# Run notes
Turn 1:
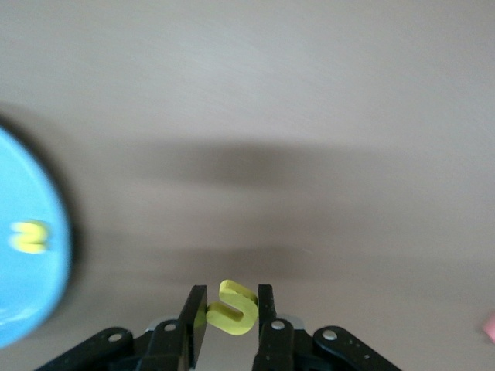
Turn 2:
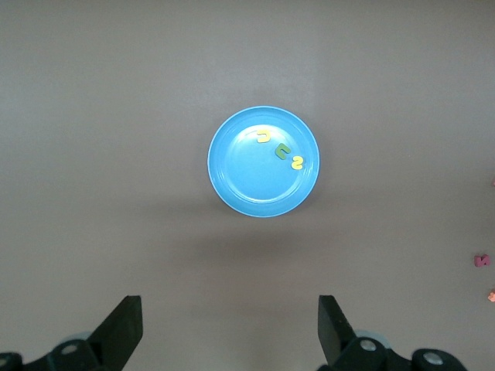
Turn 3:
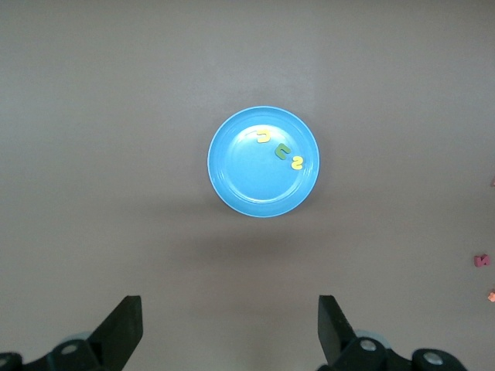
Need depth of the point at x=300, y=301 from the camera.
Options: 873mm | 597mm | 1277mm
597mm
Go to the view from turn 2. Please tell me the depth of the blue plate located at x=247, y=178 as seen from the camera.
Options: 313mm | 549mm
549mm
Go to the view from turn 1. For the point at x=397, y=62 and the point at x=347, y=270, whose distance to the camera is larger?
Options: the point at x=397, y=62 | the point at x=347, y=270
the point at x=347, y=270
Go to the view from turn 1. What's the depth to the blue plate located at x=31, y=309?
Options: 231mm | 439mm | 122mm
231mm
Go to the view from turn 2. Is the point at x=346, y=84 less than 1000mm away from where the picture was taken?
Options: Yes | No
Yes
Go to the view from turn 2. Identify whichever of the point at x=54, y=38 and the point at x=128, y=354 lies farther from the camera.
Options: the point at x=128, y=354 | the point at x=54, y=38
the point at x=54, y=38
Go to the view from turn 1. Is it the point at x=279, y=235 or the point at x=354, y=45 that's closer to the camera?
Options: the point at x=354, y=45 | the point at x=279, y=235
the point at x=354, y=45
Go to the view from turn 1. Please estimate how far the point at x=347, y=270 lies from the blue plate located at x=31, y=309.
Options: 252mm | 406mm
252mm
